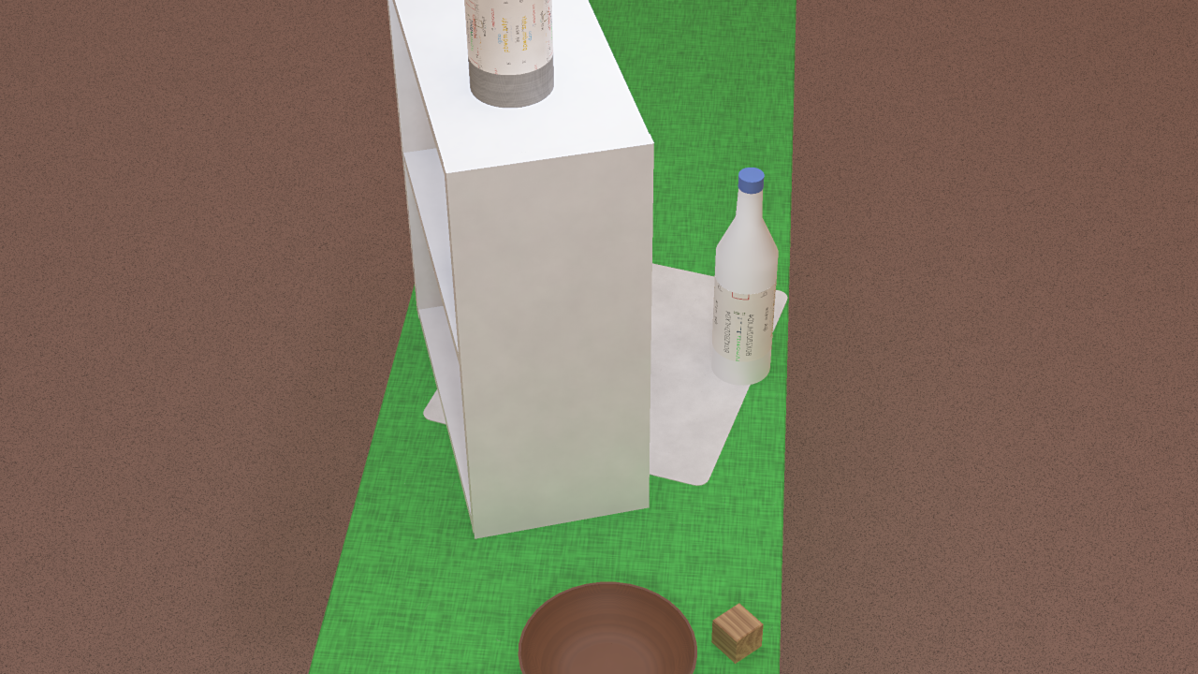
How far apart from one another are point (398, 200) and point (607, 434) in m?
1.814

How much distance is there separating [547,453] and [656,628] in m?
0.232

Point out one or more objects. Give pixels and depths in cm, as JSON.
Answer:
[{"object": "cube", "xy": [737, 633], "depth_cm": 194.9}]

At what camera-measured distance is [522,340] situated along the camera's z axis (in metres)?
1.929

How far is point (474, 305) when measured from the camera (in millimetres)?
1883

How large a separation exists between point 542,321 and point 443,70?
0.931ft

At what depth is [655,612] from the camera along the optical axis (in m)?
1.988

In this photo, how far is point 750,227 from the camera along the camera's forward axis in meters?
2.166

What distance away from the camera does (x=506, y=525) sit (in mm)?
2106

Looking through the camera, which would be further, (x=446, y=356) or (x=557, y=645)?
(x=446, y=356)

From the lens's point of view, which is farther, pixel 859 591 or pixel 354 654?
pixel 859 591

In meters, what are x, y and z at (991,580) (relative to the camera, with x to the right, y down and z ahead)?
(0.642, 0.399, 2.965)

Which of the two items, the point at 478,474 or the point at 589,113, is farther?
the point at 478,474

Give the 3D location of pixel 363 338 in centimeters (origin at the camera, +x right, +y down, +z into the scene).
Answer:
(-44.6, 0.3, 343.7)

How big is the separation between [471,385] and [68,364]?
1.670 m

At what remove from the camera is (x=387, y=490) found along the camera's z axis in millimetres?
2171

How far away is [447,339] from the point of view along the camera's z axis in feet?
7.714

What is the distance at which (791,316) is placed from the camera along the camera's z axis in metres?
3.474
